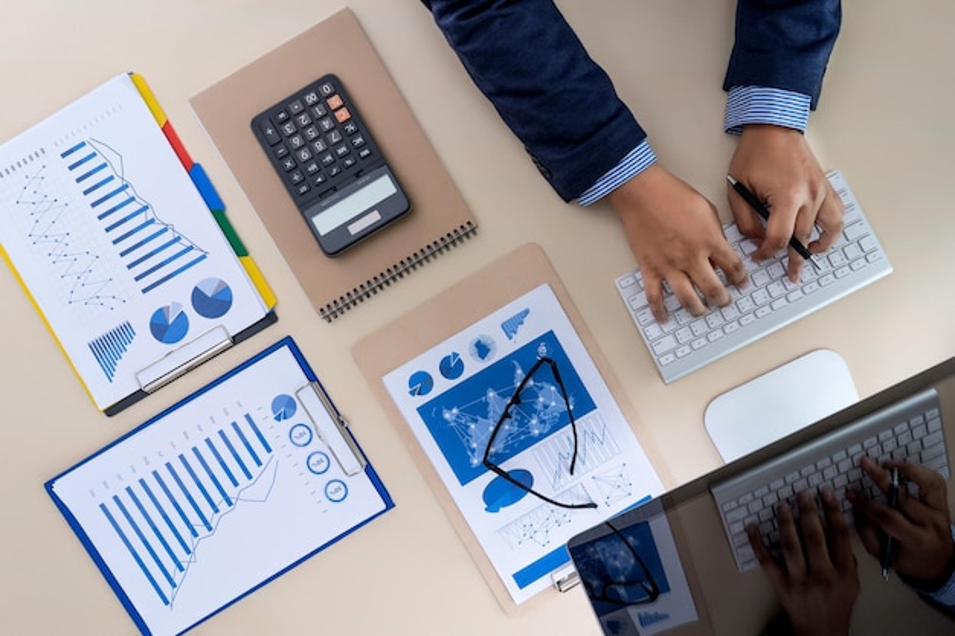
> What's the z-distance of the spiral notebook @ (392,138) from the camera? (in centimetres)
144.0
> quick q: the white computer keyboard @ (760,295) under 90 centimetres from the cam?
No.
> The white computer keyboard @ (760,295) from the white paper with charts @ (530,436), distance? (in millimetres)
297
